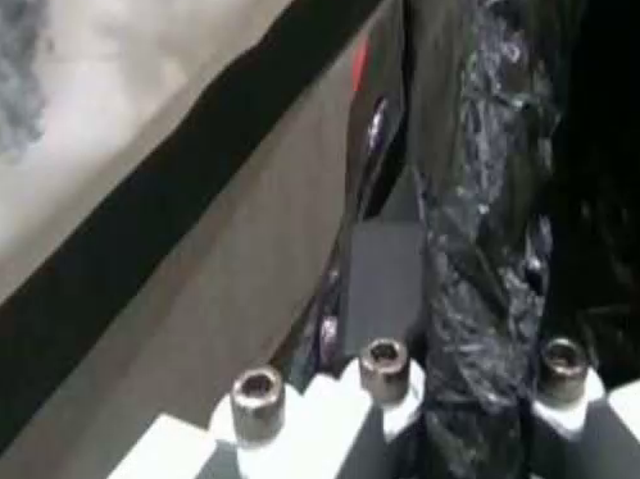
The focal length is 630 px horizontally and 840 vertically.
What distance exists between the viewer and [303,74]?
428 millimetres

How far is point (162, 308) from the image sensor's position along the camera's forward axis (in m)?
0.370

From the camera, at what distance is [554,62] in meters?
0.102

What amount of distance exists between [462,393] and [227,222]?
0.320 meters

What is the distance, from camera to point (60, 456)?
33.8cm

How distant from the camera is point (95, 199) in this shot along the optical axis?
261 mm

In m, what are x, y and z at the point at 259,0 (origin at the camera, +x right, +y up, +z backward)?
(-0.027, 0.085, -0.295)

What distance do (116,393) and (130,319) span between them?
3.5 cm

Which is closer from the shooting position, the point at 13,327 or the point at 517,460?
the point at 517,460

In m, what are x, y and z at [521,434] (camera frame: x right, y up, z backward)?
(0.031, -0.022, -0.093)

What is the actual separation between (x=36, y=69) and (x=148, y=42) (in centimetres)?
4.7

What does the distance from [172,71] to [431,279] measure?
0.625 ft

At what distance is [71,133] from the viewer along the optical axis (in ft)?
0.756

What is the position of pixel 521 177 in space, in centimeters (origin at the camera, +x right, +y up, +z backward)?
(3.3, 0.8, -9.9)

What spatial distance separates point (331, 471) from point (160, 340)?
1.036 feet

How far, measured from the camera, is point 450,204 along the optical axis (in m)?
0.099

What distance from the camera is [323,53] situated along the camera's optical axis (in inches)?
17.52

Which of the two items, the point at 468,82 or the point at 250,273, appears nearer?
the point at 468,82

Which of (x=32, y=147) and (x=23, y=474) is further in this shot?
(x=23, y=474)

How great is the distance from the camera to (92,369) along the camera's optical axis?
0.336 meters

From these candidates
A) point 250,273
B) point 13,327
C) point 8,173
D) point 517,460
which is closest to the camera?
point 517,460

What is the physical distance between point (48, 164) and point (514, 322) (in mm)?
181

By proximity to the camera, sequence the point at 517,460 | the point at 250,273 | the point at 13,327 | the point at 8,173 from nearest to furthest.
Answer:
the point at 517,460
the point at 8,173
the point at 13,327
the point at 250,273
